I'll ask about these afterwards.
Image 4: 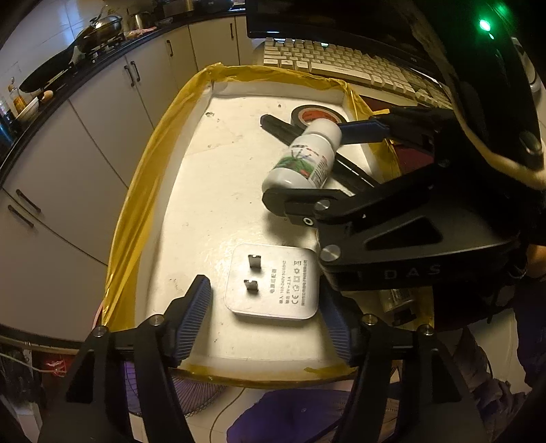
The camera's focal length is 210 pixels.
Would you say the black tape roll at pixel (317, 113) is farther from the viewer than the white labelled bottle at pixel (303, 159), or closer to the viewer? farther
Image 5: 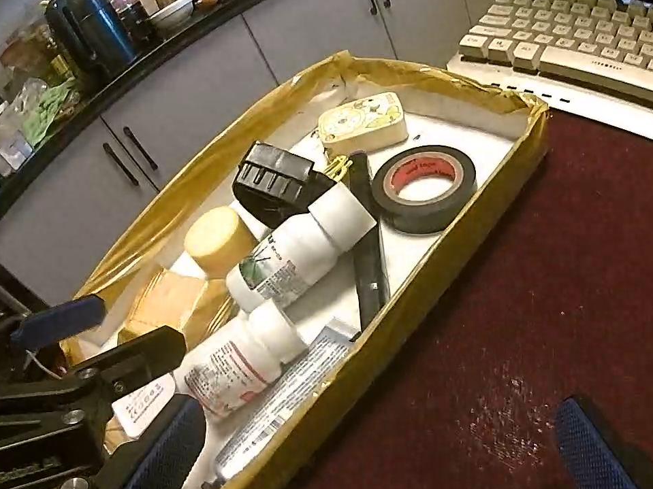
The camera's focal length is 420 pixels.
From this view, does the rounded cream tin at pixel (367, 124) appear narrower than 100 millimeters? yes
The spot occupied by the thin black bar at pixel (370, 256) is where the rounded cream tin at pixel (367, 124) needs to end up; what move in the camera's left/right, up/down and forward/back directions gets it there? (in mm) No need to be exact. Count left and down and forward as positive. [-3, 94, -63]
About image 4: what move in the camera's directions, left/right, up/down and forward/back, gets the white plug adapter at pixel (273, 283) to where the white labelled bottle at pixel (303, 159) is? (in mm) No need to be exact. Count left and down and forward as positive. [-18, -67, 15]
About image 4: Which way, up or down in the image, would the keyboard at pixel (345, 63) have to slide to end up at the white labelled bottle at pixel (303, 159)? down
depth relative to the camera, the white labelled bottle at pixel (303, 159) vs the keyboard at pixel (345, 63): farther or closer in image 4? closer
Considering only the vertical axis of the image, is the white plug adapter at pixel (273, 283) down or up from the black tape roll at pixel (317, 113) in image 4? down
